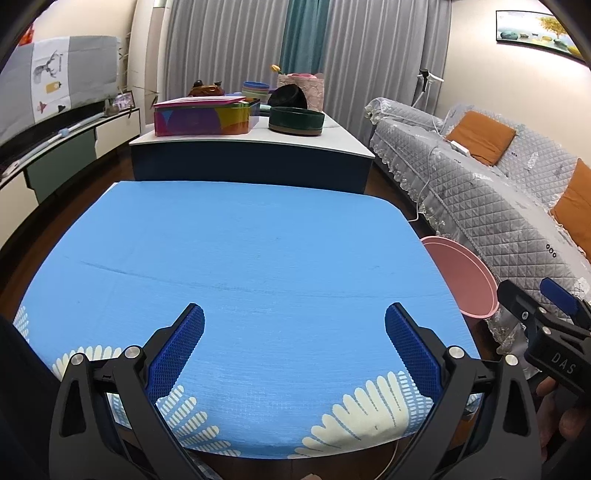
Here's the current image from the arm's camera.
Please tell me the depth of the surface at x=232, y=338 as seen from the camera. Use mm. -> About 217 millimetres from the camera.
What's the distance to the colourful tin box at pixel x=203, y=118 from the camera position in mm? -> I'd say 427 millimetres.
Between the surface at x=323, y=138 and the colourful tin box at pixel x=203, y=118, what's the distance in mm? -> Just about 294 millimetres.
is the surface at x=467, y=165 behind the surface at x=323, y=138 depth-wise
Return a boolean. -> True
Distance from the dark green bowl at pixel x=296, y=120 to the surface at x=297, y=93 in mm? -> Close to 370 millimetres.
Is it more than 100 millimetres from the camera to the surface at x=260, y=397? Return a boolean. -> True
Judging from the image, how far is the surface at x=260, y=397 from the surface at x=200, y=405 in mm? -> Somewhere around 58 millimetres.
